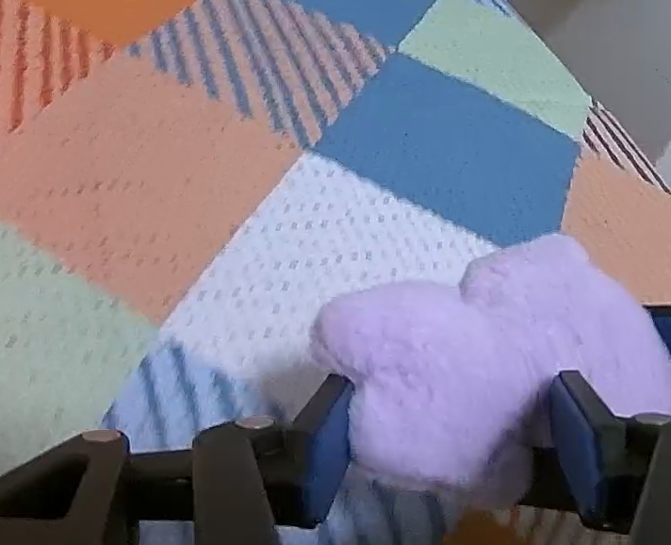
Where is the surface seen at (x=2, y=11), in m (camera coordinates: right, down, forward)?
(-0.193, -0.140, 0.346)

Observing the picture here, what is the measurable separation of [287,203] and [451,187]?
0.084 meters

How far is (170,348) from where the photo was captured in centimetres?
24.2

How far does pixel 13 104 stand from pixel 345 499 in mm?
231

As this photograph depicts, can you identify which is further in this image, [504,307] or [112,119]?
[112,119]

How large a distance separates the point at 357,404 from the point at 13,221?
0.182m

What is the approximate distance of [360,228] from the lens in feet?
0.991

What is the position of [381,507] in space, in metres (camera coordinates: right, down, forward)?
(0.013, 0.076, 0.219)

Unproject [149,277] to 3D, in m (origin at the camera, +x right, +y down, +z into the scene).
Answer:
(-0.070, 0.002, 0.259)

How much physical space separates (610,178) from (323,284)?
196mm

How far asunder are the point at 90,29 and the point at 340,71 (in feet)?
0.465

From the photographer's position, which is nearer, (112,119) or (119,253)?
(119,253)

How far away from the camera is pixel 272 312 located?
0.263 m

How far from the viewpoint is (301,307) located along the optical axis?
0.268 metres

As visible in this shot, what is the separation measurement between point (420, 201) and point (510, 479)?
189mm

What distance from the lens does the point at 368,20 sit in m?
0.425

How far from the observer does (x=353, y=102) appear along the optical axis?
36.1cm

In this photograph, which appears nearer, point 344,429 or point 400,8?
point 344,429

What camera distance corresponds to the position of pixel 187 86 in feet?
1.111

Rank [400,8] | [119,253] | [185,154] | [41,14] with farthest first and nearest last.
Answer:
[400,8]
[41,14]
[185,154]
[119,253]

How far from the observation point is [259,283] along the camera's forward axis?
0.887 feet

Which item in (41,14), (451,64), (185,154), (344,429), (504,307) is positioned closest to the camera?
(344,429)

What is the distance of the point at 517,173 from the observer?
1.160 feet
